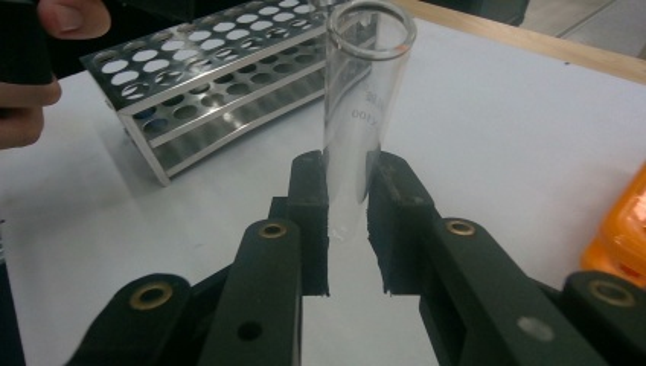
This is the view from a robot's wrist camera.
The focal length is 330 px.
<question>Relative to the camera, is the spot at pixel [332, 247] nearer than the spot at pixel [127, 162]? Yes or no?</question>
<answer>Yes</answer>
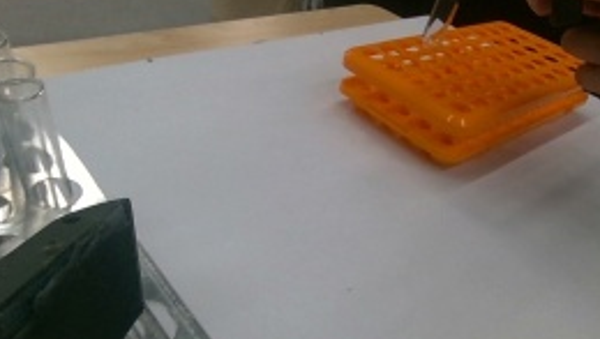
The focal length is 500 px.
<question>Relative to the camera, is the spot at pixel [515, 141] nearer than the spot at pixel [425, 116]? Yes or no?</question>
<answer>No</answer>
